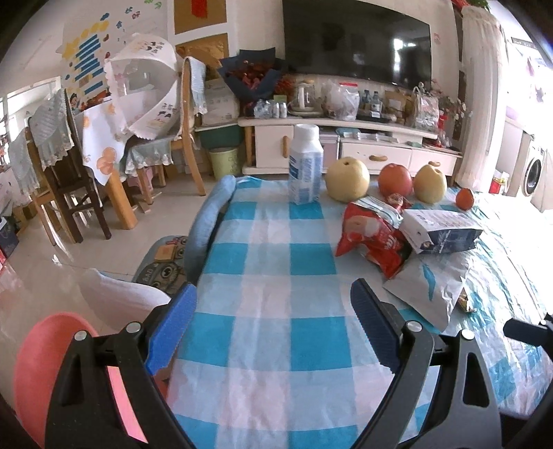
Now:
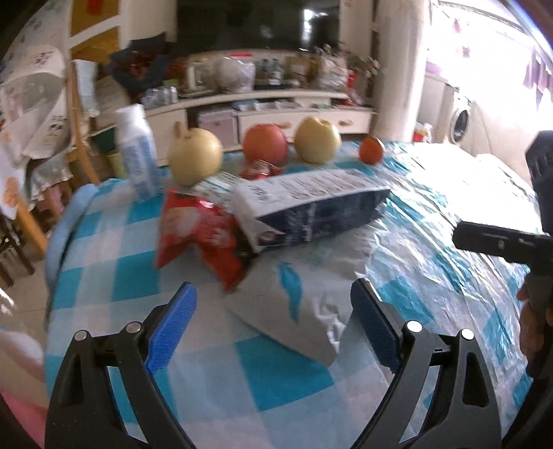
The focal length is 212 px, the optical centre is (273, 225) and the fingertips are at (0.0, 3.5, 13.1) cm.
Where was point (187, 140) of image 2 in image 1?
[346, 165]
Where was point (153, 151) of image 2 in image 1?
[321, 167]
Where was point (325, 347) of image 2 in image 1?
[444, 318]
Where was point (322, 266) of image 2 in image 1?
[444, 270]
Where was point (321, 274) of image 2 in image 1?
[444, 274]
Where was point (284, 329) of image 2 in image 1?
[423, 304]
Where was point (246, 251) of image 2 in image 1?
[404, 253]
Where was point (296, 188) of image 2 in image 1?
[437, 219]
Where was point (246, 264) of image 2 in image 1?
[402, 261]
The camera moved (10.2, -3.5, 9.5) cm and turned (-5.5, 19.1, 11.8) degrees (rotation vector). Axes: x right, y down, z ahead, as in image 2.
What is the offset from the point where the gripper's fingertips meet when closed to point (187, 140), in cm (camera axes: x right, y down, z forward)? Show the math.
Match in image 1: (346, 165)
Lens distortion: too large to triangulate
Depth ≈ 25.3 cm
Right of the camera ≈ -11.6 cm
Down from the camera ≈ -11.5 cm
Offset = (right, down, depth) − fingertips = (-11.6, -11.5, 25.3) − (0.0, 3.5, 13.1) = (-11.6, -15.0, 12.2) cm
Is that point where the fingertips would close? no
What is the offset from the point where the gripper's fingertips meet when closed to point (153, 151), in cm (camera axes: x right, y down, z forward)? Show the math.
Match in image 1: (321, 167)
Lens distortion: too large to triangulate
Depth ≈ 23.6 cm
Right of the camera ≈ -15.9 cm
Down from the camera ≈ -9.8 cm
Offset = (right, down, depth) − fingertips = (-15.9, -9.8, 23.6) − (0.0, 3.5, 13.1) = (-15.9, -13.3, 10.5) cm
Is that point where the fingertips would close? no
